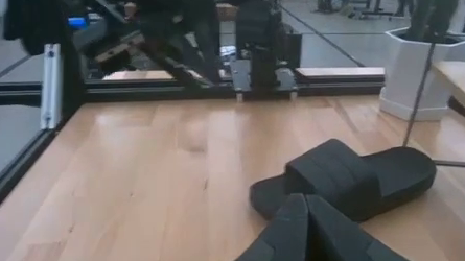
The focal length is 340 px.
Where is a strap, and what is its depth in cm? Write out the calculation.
Position in the image: (328, 173)
Edge pixels: (294, 159), (379, 193)
Size in the image = sqrt((379 - 294)^2 + (193 - 159)^2) = 92 px
True size: about 10.0 cm
Depth = focal length * true size / size in the image = 340 * 10.0 / 92 = 37.0 cm
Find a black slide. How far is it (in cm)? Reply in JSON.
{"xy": [368, 184], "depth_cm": 36.1}
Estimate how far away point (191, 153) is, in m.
0.50
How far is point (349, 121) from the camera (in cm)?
61.1
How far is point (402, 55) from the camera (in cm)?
57.4
